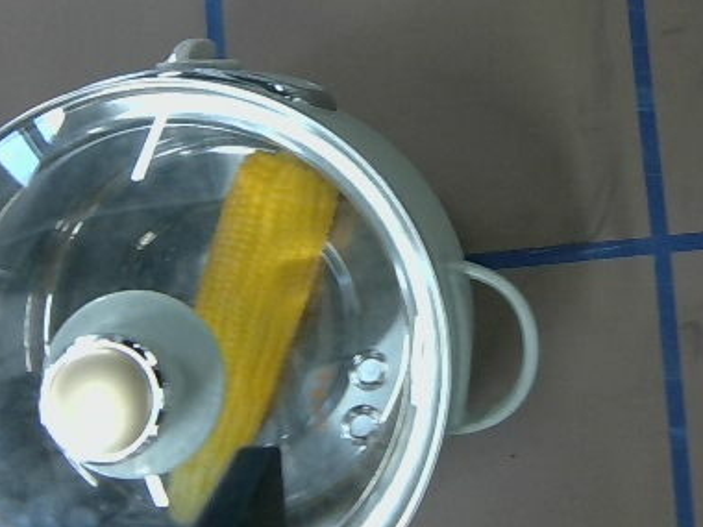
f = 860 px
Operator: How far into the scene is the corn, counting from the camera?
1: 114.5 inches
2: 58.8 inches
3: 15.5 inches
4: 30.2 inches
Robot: 3
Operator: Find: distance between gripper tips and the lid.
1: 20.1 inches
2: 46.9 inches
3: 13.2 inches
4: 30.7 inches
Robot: 3
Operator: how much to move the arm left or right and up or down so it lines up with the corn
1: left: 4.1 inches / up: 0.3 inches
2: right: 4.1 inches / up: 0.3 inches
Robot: 1
